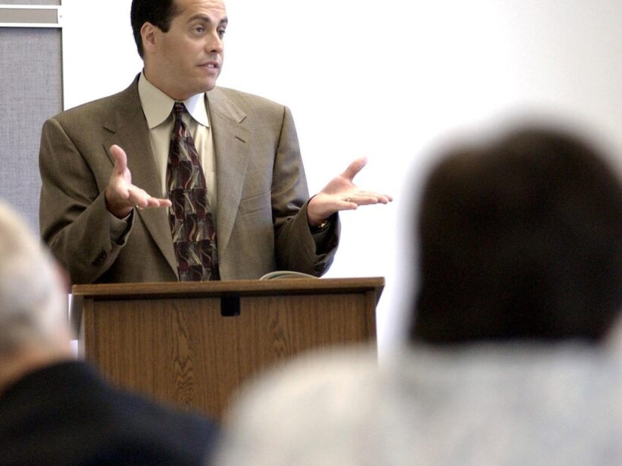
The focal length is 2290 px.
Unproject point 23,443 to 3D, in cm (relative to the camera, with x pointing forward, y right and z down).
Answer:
(234, -29, 22)

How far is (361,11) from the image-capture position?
29.6 feet

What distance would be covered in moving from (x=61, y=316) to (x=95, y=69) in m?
5.86

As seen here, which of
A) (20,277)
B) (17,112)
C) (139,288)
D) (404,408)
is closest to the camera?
(404,408)

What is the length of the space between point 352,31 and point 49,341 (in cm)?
658

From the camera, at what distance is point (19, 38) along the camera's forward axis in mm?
8264

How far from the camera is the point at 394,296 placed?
8.91 m

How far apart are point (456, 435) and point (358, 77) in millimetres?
7110

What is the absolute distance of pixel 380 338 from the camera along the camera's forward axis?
8694 mm

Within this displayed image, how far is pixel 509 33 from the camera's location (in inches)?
365

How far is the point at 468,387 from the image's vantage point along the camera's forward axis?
191cm

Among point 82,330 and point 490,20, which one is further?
point 490,20

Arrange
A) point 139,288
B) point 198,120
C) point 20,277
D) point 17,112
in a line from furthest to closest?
point 17,112 > point 198,120 > point 139,288 > point 20,277

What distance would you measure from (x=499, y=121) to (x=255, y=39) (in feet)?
22.0

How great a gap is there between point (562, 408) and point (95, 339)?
10.7ft

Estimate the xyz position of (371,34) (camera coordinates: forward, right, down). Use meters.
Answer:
(9.01, 0.24, -0.78)

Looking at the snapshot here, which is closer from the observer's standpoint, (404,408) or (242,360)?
(404,408)

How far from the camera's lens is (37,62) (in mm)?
8289

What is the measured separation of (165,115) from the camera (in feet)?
21.9

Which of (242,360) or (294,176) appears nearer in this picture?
(242,360)

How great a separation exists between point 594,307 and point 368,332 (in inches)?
132

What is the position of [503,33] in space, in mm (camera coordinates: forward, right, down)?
(9274, 778, -809)

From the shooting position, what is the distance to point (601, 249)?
1.95 meters
